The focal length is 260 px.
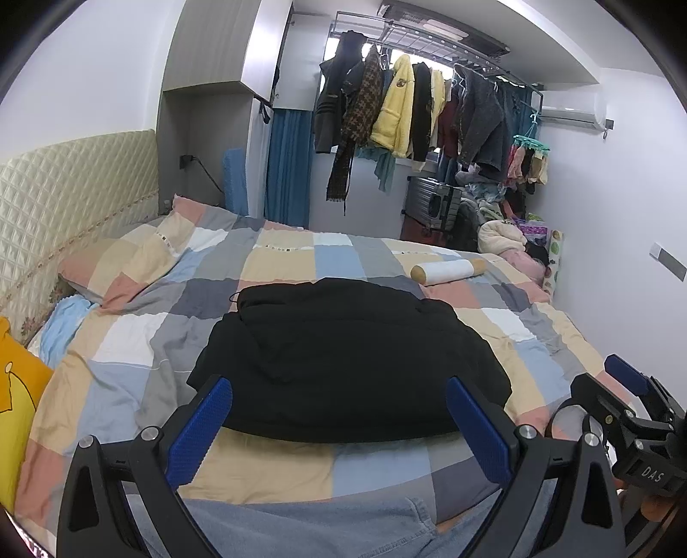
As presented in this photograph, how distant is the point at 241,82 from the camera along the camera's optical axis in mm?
923

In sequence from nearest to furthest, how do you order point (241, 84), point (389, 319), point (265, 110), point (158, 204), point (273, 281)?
point (389, 319) → point (273, 281) → point (241, 84) → point (158, 204) → point (265, 110)

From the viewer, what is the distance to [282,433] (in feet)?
1.057

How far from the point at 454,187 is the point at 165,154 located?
213.0 cm

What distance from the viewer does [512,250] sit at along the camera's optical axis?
1761mm

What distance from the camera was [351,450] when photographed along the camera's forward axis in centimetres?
37.0

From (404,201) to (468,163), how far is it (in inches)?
42.24

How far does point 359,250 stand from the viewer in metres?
1.072

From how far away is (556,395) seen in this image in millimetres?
491

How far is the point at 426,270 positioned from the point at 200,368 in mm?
736

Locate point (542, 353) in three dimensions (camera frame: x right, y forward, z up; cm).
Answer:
(63.2, 63.7, -16.4)

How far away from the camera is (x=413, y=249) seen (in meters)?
1.186

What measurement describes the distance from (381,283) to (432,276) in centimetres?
17.7

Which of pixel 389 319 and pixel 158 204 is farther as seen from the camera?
pixel 158 204

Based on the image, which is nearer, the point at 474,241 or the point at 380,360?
the point at 380,360

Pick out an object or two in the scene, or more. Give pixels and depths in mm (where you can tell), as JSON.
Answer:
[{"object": "black jacket", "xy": [348, 361], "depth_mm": 376}, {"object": "pillow", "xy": [121, 259], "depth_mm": 617}, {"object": "padded headboard", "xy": [69, 206]}, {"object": "white roll", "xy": [447, 271], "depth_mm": 903}, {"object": "bed", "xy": [142, 356], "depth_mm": 430}]

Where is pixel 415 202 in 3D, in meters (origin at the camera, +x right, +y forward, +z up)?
(0.716, 2.309, 0.924)

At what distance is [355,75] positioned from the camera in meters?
1.141
